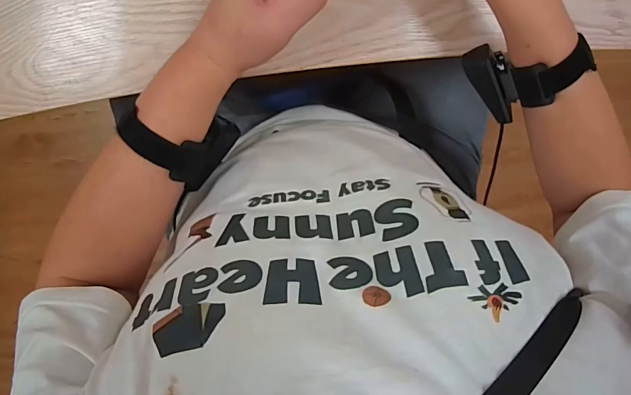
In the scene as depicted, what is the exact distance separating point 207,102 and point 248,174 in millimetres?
65

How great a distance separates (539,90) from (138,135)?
0.311 meters

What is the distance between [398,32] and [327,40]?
0.065 metres

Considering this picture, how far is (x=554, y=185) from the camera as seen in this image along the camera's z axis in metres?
0.354

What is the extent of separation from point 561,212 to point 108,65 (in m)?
0.449

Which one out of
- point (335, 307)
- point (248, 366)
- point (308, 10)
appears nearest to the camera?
point (248, 366)

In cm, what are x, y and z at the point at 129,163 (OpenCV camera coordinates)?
(-13.7, -2.3, 30.3)

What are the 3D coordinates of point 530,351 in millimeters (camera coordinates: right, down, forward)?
(108, 80, 194)

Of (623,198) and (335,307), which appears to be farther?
(623,198)

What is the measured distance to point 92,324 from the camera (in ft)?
0.843

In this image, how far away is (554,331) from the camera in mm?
204

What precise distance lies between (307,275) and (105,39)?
11.48 inches

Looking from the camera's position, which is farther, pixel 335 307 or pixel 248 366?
pixel 335 307

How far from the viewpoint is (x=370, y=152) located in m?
0.344

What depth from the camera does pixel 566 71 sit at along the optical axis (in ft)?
0.947

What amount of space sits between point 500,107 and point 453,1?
0.112m

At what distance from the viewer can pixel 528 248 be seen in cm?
25.6

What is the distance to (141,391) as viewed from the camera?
18.9 centimetres

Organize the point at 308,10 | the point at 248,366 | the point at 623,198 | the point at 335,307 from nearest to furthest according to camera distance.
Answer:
the point at 248,366
the point at 335,307
the point at 308,10
the point at 623,198

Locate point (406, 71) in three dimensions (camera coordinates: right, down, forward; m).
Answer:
(0.128, -0.175, 0.587)

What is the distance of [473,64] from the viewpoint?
13.42 inches

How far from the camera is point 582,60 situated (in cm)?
28.1
